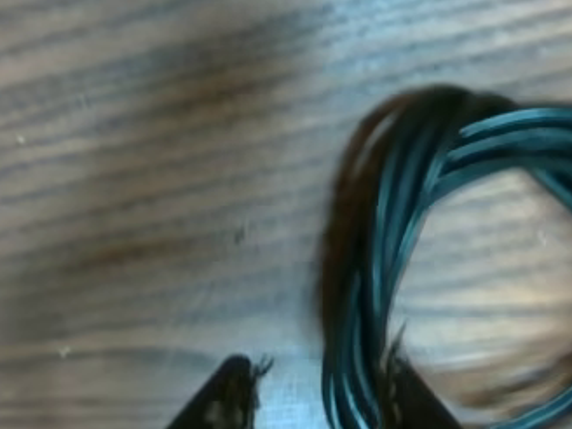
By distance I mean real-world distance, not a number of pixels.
The Euclidean distance from the spot at pixel (x=63, y=121) to the spot at pixel (x=258, y=265) measures 6.2 cm.
Measured point to point, the spot at pixel (x=531, y=4) and the spot at pixel (x=436, y=203) are 5.7 cm apart.
Seen from the camera, the spot at pixel (x=208, y=241) lies at a depth of 15.4 cm.
